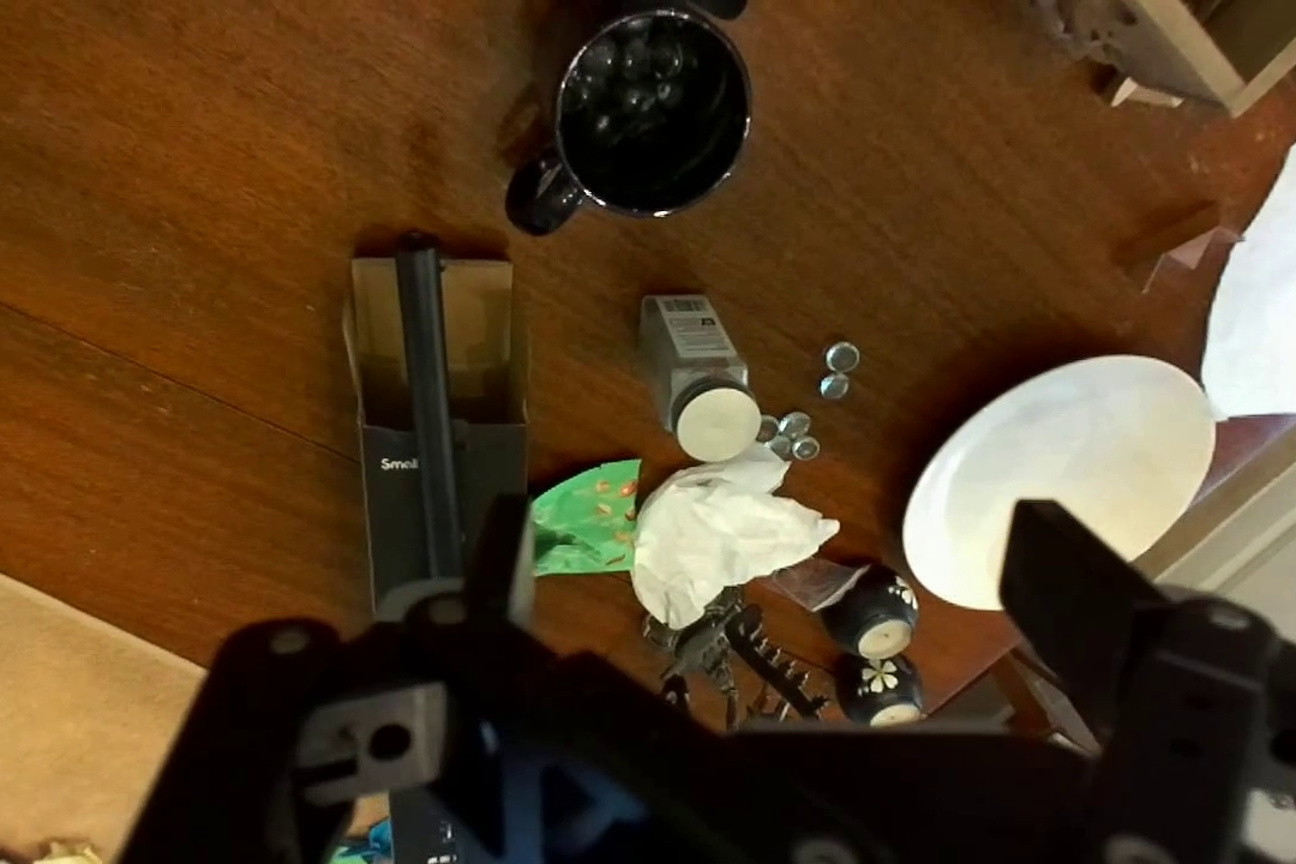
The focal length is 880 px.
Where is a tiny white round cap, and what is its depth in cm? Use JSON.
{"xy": [715, 424], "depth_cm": 43.0}
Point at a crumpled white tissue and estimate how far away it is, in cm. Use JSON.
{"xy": [719, 533], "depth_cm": 58.3}
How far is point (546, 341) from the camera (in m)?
0.512
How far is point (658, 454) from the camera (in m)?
0.571
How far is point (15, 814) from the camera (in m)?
0.668
